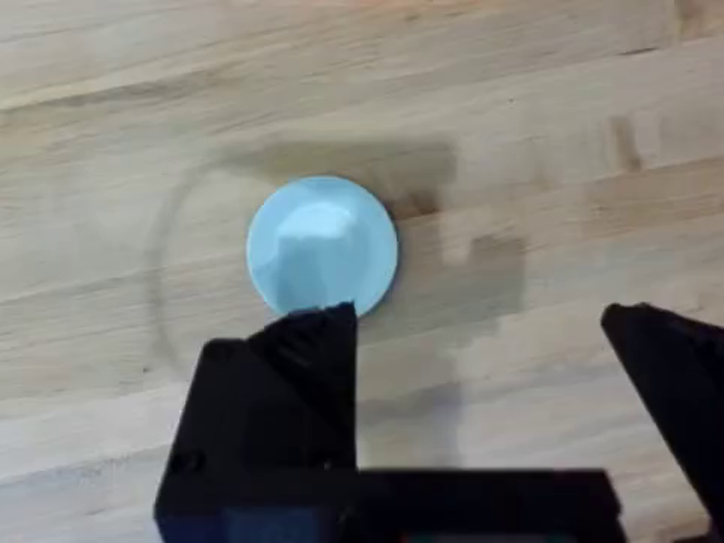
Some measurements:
If I'm looking through this camera, how far away is the point at x=368, y=121?
42.0 cm
How far are the point at x=192, y=365 and the point at x=272, y=79 from each other?
22.8 cm
What's the distance to the point at x=192, y=365 from the camera position?
42.9 cm
Can you tell how far the point at x=472, y=184 is from the camera?
43.0 cm
the depth at the point at x=39, y=509?
43.5 cm
Does the point at x=148, y=272 sit beyond the 100 cm mark from the camera? Yes or no?
No
How far does the point at x=521, y=451 lie from the point of view of this shot?
45.6 cm
Find the depth of the point at x=272, y=79.
41.2 cm
